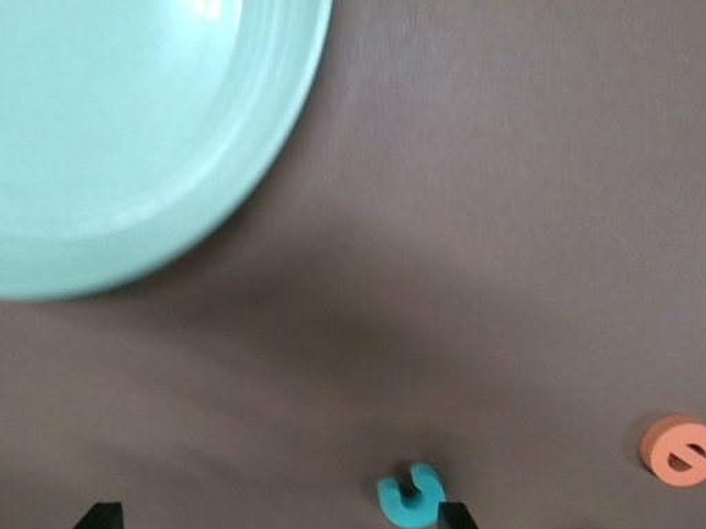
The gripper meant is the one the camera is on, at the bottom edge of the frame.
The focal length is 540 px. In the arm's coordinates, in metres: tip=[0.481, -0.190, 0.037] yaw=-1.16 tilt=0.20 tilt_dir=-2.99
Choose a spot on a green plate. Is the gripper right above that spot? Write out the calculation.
Green plate: pixel (67, 123)
Where the gripper would land: (293, 440)
Error right in the picture ≈ -0.070 m
Error up in the picture ≈ 0.117 m
Picture right, in the arm's axes = (cos(yaw), sin(yaw)) = (cos(-1.16), sin(-1.16)) = (0.399, -0.917)
Picture up, in the arm's axes = (-sin(yaw), cos(yaw)) = (0.917, 0.399)
Move = error right · picture right + error up · picture up = -0.070 · (0.399, -0.917) + 0.117 · (0.917, 0.399) = (0.079, 0.111) m
Goal = tip + move = (0.481, -0.190) + (0.079, 0.111) = (0.560, -0.079) m
Distance to move = √(0.079² + 0.111²) = 0.136 m
Lined up (within 0.02 m)? 0.136 ≥ 0.02, so no
